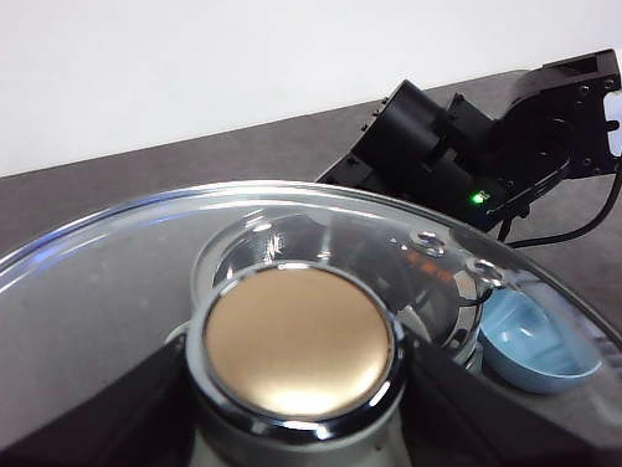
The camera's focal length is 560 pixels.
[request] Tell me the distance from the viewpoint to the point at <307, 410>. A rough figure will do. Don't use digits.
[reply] nine centimetres
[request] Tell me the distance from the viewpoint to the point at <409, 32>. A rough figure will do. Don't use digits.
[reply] one hundred centimetres
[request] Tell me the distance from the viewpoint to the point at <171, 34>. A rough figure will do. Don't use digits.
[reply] eighty-one centimetres
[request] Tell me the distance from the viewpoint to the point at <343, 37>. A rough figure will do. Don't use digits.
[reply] ninety-five centimetres
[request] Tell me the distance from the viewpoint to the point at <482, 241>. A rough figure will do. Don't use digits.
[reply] nineteen centimetres
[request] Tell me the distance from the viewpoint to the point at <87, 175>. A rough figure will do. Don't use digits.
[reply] eighty-two centimetres
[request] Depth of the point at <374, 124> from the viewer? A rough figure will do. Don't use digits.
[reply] thirty-nine centimetres
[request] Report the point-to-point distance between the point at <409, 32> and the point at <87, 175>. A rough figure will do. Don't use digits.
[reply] sixty centimetres
